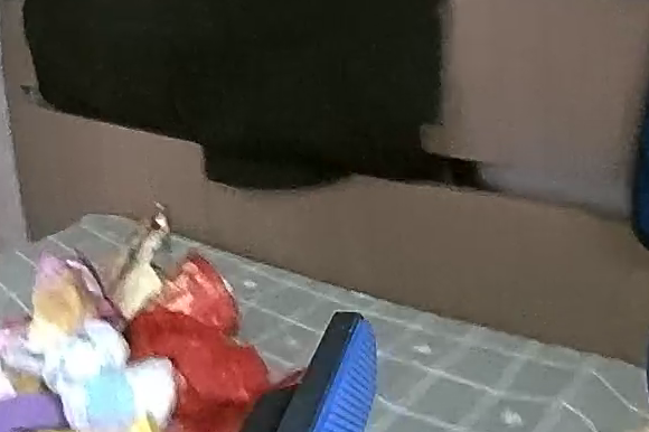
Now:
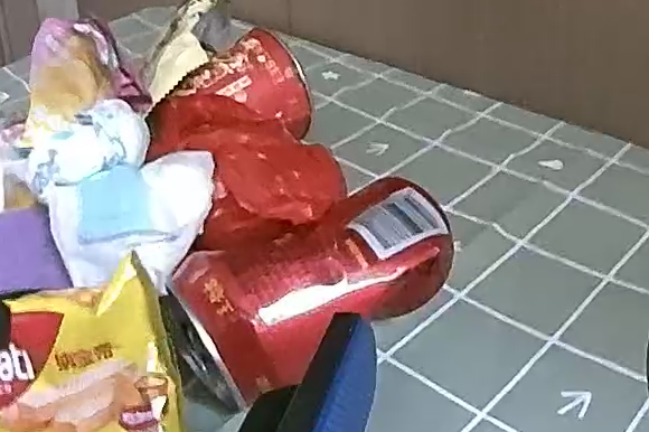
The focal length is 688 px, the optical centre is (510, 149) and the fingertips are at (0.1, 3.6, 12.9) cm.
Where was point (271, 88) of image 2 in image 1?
[208, 301]
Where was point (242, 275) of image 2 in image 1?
out of view
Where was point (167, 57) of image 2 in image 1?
[131, 282]
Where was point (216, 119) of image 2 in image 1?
[172, 328]
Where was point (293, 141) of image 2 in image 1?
[228, 342]
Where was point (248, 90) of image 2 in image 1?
[192, 304]
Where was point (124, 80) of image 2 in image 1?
[105, 303]
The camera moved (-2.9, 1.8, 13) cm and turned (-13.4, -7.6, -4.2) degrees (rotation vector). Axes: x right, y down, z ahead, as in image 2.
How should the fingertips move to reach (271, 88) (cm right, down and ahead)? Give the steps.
Match in image 1: (208, 301)
Lens distortion: too large to triangulate
Estimated depth ≈ 35.0 cm
Right of the camera ≈ -12.7 cm
Down from the camera ≈ -3.2 cm
From the fingertips = (right, down, depth) − fingertips = (-12.7, -3.2, 35.0) − (0.1, 3.6, 12.9) = (-12.8, -6.8, 22.1) cm
If I closed now, would that point be between the fingertips? no
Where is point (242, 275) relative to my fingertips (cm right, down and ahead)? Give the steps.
Match in image 1: out of view, so can't triangulate
Estimated depth ≈ 21.0 cm
Right of the camera ≈ -8.7 cm
Down from the camera ≈ 4.1 cm
From the fingertips = (right, down, depth) − fingertips = (-8.7, 4.1, 21.0) − (0.1, 3.6, 12.9) = (-8.8, 0.5, 8.1) cm
If I closed now, would that point be between the fingertips? no
